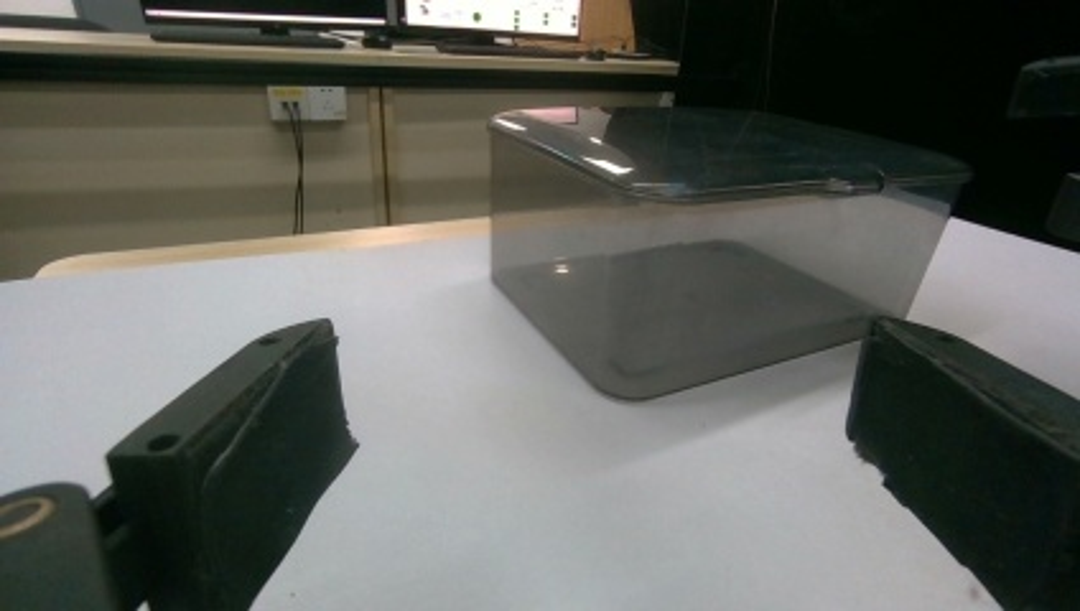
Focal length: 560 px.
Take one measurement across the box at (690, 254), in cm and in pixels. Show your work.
Real size ≈ 25.4 cm
Edge pixels: (492, 254), (933, 254)
Apparent size = 933 − 492 = 441 px
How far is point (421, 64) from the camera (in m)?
1.342
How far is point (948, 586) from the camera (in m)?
0.179
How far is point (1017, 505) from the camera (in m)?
0.065
